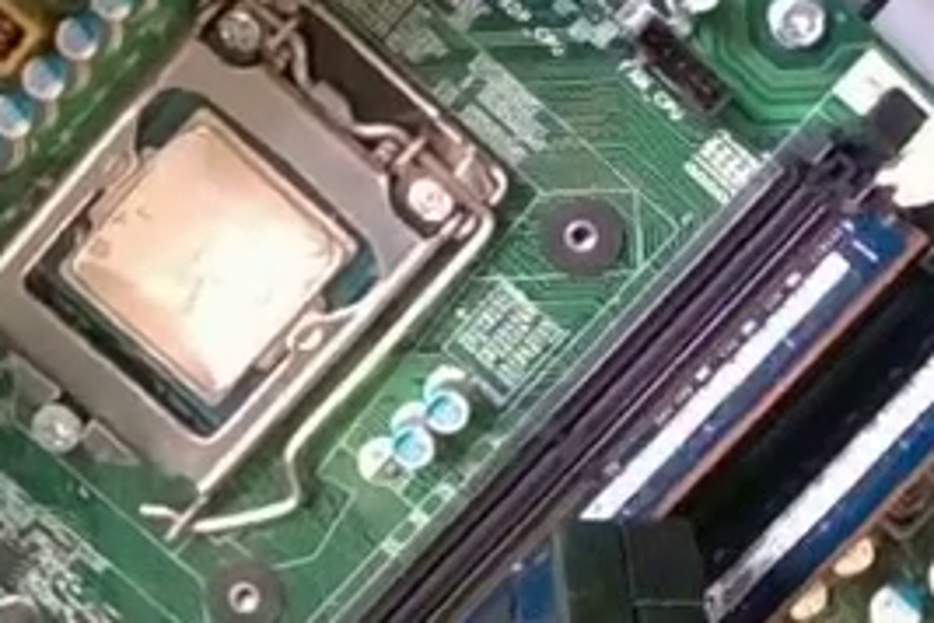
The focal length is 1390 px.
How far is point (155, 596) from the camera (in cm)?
20.9
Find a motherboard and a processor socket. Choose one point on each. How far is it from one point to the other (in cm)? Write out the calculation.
Motherboard: pixel (113, 148), depth ~ 19.6 cm
Processor socket: pixel (271, 218), depth ~ 19.6 cm
Offset in the image plane ~ 2.5 cm
Depth offset = 19.6 - 19.6 = 0.0 cm
Total distance = sqrt(offset in the image plane**2 + depth offset**2) = sqrt(2.5**2 + 0.0**2) = 2.5 cm
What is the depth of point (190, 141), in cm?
19.5
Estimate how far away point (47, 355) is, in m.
0.200
